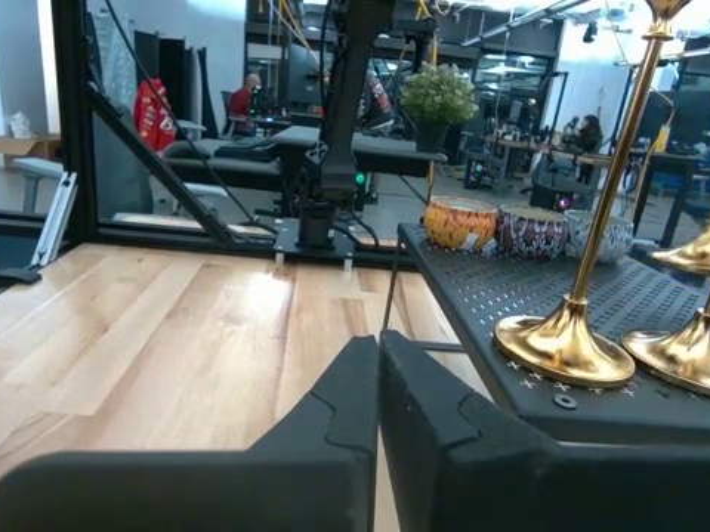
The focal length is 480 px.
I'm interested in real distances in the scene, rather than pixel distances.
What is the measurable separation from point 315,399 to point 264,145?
4.608 feet

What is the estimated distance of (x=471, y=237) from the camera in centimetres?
42.7

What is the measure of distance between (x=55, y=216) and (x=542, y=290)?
656 millimetres

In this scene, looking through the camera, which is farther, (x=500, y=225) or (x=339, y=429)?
(x=500, y=225)

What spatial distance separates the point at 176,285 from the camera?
614mm

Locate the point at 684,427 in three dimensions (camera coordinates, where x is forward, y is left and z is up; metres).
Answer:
(0.200, -0.135, -0.067)

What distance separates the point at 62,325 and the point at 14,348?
2.11 inches

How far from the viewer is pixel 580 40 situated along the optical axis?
4062mm

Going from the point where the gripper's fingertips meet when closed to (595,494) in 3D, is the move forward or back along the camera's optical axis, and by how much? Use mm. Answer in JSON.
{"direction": "back", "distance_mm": 72}

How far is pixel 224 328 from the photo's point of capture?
20.42 inches

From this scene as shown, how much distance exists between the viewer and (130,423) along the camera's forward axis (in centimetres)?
35.7

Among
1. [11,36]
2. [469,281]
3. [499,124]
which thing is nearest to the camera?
[469,281]

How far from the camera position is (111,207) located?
30.73 inches

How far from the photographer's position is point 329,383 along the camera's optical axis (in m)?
0.08

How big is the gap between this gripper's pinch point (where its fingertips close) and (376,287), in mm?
579

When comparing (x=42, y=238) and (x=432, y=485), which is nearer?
(x=432, y=485)

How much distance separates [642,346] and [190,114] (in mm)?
2593

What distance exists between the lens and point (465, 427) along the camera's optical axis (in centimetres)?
6.5

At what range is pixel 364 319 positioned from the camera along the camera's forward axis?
0.58 m

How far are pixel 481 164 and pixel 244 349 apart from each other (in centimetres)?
380.7

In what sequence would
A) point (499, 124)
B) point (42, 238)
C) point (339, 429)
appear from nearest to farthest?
point (339, 429), point (42, 238), point (499, 124)

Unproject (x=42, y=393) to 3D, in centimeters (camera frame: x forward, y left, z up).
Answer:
(37.7, 25.3, -10.4)

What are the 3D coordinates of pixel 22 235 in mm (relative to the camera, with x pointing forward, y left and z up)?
(726, 519, 47)

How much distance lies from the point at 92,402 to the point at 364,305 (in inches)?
13.36

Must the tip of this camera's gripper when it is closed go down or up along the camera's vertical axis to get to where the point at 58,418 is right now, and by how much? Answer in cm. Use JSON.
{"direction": "down", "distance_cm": 9.6}

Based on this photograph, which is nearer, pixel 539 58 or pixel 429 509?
pixel 429 509

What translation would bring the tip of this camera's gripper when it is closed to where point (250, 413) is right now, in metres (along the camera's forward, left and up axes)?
(0.277, 0.092, -0.101)
